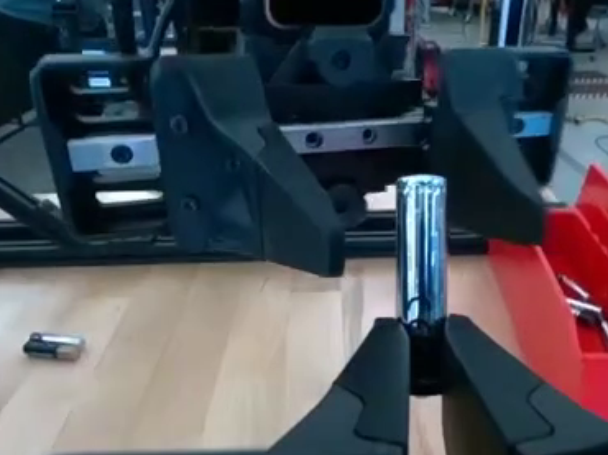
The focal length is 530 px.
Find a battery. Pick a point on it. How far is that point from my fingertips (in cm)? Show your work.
Where the fingertips would meet: at (421, 349), depth ≈ 10.9 cm
Battery: at (51, 347), depth ≈ 40.8 cm
Ahead = object depth − fingertip depth = 40.8 − 10.9 = 29.9 cm
Right of the fingertips ≈ -25.7 cm
Down from the fingertips ≈ 5.0 cm
Distance = √(ahead² + right² + down²) = √(29.9² + (-25.7)² + 5.0²) = 39.7 cm
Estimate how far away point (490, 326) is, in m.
0.45
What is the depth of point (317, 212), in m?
0.11
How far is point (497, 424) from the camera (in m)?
0.06
